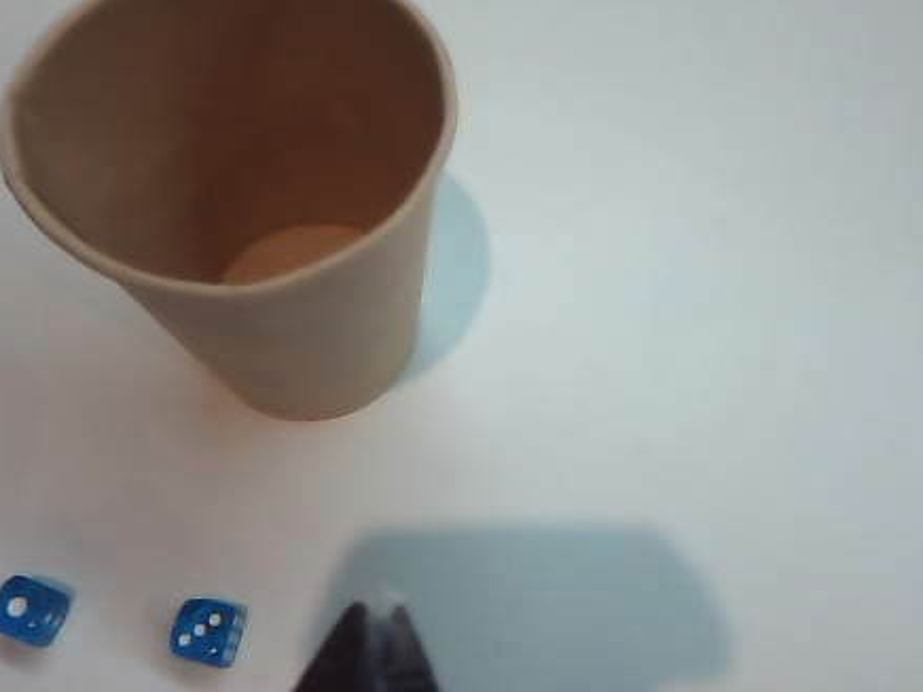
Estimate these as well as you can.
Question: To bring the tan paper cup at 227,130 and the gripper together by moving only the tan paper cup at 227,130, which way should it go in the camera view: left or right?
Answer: Right

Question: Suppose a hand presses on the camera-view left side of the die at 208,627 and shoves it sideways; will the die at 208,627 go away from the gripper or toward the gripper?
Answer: Toward the gripper

